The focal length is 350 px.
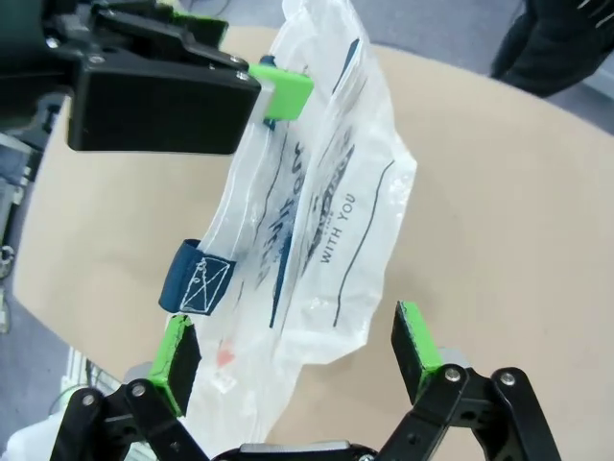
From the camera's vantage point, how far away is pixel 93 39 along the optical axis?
0.088 metres

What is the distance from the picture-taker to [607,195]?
364 millimetres

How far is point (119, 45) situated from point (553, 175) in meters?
0.496

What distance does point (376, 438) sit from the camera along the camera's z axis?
39.7 cm

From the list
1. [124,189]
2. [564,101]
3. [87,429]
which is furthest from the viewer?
[564,101]

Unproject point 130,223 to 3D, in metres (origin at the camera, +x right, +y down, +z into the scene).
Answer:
(-0.281, -0.022, 0.504)

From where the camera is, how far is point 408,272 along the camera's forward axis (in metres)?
0.415

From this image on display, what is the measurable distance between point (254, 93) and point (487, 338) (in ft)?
1.317

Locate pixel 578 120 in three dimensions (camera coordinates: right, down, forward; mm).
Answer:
(403, -173, 382)

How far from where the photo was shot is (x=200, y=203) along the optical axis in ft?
1.590

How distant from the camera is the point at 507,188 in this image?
0.400 m

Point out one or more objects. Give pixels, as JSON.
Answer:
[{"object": "bag", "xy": [326, 193]}]

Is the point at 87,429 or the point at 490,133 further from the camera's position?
the point at 490,133

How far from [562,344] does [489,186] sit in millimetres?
237

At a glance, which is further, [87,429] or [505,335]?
[505,335]

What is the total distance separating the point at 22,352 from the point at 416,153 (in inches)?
99.75

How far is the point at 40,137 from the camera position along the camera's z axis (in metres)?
1.431

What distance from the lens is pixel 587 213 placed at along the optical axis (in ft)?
1.215
